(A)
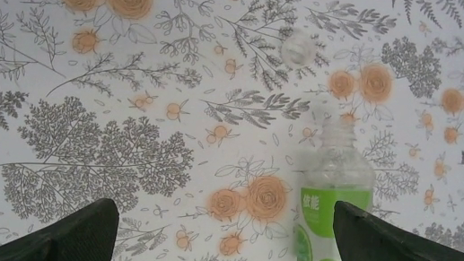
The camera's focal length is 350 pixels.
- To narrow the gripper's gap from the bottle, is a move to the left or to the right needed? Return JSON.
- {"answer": "right"}
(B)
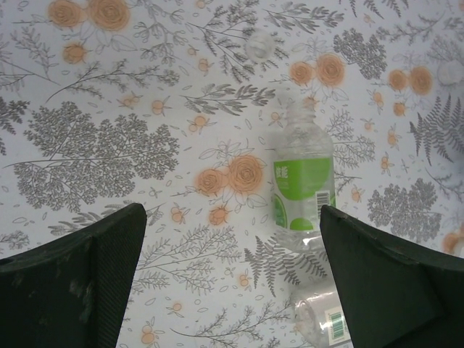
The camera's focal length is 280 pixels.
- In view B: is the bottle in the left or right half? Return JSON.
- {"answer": "right"}
